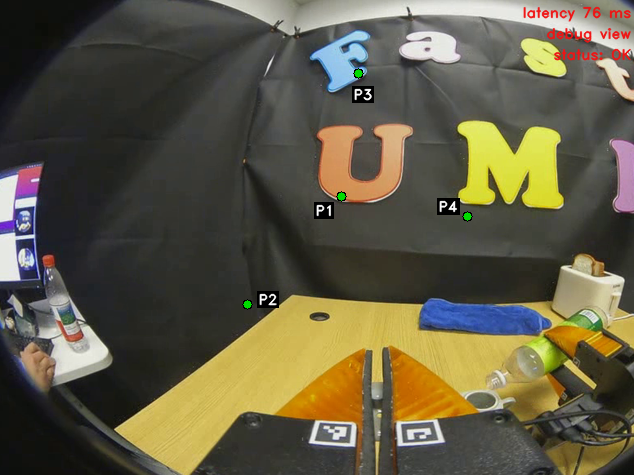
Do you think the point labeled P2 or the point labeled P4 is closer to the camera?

the point labeled P4

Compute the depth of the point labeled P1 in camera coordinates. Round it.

about 31 inches

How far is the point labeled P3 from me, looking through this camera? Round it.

about 31 inches

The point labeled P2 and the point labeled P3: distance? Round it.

about 41 inches

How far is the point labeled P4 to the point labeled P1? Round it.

about 15 inches

